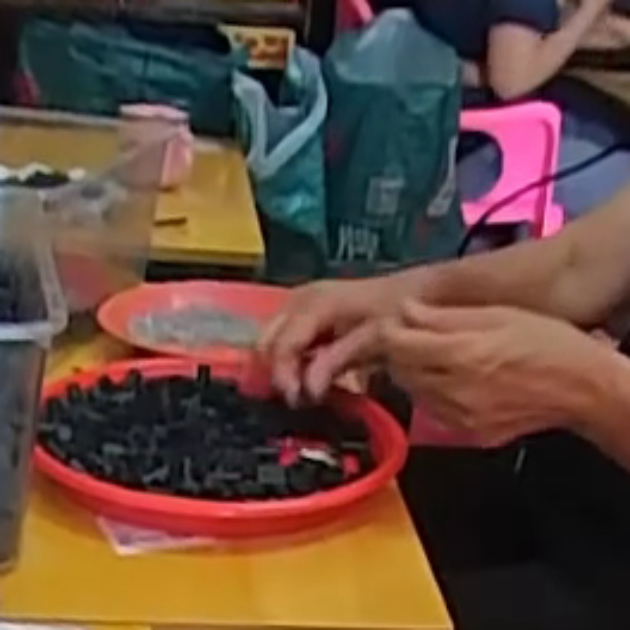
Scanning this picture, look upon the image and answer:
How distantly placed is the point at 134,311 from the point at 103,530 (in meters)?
0.35

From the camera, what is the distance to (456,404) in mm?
768

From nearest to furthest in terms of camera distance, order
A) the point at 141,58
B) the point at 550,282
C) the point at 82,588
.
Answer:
the point at 82,588 → the point at 550,282 → the point at 141,58

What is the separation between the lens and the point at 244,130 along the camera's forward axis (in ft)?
6.17

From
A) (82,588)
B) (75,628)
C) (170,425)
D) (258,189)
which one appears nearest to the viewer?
(75,628)

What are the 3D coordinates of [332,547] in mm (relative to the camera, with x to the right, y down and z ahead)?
(11, 134, 772)

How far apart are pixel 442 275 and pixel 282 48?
1263 millimetres

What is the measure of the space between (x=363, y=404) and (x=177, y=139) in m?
0.68

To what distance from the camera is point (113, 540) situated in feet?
2.45

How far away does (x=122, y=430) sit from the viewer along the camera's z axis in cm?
83.3

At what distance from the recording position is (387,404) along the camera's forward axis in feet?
3.00

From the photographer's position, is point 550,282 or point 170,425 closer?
point 170,425

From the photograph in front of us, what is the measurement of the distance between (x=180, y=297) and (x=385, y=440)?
297 mm

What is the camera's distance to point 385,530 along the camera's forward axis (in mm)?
787

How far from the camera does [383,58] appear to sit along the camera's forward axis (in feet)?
6.71

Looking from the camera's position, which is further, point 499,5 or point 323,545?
point 499,5

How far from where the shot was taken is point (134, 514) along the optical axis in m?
0.74

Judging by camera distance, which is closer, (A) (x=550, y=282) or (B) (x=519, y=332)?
(B) (x=519, y=332)

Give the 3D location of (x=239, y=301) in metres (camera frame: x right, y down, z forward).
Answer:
(-0.061, -0.010, 1.105)

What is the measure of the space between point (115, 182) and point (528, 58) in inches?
48.64

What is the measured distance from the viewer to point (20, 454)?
2.218 ft

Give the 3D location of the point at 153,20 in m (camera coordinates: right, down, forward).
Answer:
(-0.256, -0.464, 2.182)

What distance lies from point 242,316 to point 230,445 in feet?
0.80
